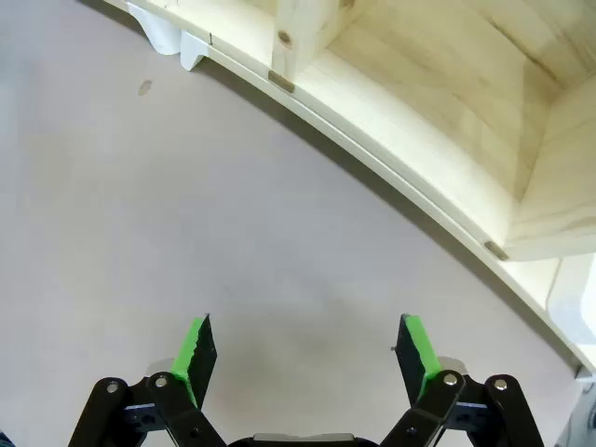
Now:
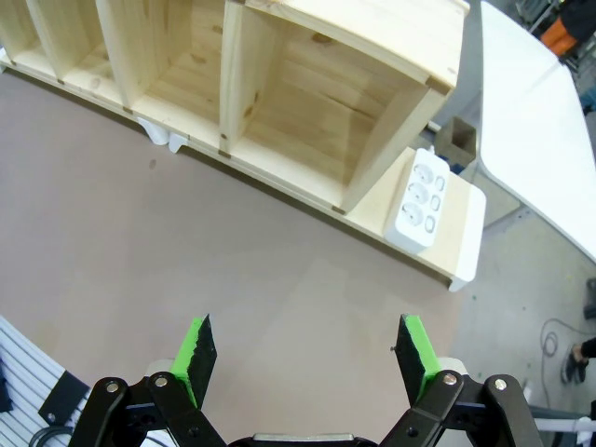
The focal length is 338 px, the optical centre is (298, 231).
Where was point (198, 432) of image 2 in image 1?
on the gripper
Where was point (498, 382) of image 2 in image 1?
on the gripper
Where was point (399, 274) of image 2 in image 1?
[531, 355]
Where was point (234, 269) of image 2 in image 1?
[264, 323]
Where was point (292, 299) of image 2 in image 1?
[363, 392]
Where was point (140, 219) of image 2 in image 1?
[102, 190]
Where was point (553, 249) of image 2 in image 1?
out of view
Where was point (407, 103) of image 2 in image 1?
out of view
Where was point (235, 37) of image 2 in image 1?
out of view
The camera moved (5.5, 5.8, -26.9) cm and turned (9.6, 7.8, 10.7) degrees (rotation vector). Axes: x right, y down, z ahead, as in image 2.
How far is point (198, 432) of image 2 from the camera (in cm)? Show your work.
Match in image 1: it moves with the camera, so can't triangulate
Depth by eye ≈ 7.1 cm
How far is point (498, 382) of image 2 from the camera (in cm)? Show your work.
Match in image 1: it moves with the camera, so can't triangulate
Depth by eye ≈ 8.5 cm
